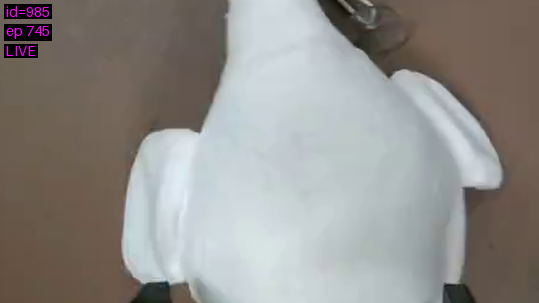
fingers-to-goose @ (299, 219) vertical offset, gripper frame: Up by 23 mm.
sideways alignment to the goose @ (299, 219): Left by 3 mm.
